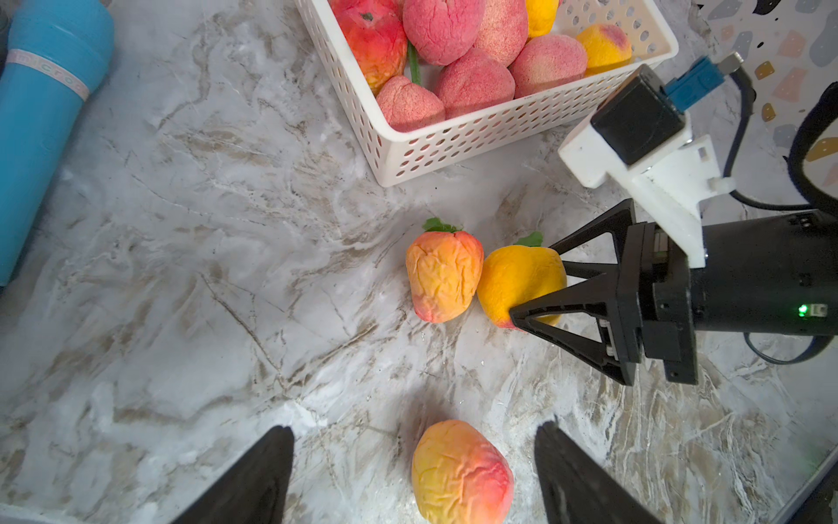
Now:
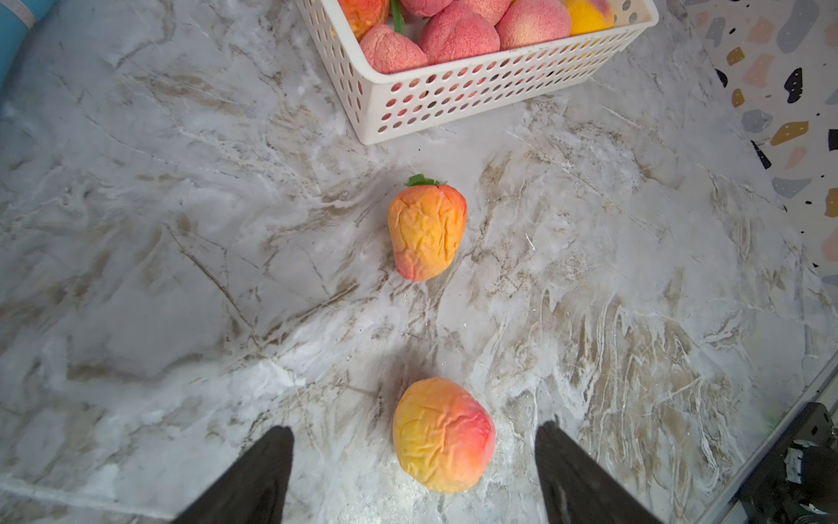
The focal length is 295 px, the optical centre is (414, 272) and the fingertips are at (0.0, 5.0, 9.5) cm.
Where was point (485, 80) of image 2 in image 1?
[501, 123]
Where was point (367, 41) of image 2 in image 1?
[385, 93]
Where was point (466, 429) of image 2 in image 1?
[485, 482]
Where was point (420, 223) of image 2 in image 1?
[438, 271]
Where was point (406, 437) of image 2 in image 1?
[425, 485]
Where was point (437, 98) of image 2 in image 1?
[454, 143]
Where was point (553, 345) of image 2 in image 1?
[573, 382]
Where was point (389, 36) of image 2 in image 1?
[406, 87]
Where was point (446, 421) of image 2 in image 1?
[464, 472]
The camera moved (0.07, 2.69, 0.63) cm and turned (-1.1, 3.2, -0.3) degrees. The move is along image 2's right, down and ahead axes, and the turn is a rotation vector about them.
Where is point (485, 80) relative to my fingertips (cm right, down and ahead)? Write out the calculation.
In image 1: (501, 123)
Lens distortion: small, but non-square pixels can throw off triangulation
Estimated depth ≈ 25.1 cm
Right of the camera ≈ 6.1 cm
Down from the camera ≈ -15.3 cm
From the fingertips = (right, down, depth) − fingertips = (6.1, -15.3, 25.1) − (0.0, 5.0, 9.5) = (6.1, -20.3, 15.6) cm
Between the fingers? no
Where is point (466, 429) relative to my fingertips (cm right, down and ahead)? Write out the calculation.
In image 1: (485, 482)
Lens distortion: small, but non-square pixels can throw off triangulation
Estimated depth ≈ 17.3 cm
Right of the camera ≈ 3.1 cm
Down from the camera ≈ 8.6 cm
From the fingertips = (right, down, depth) − fingertips = (3.1, 8.6, 17.3) − (0.0, 5.0, 9.5) = (3.1, 3.6, 7.8) cm
Between the fingers? no
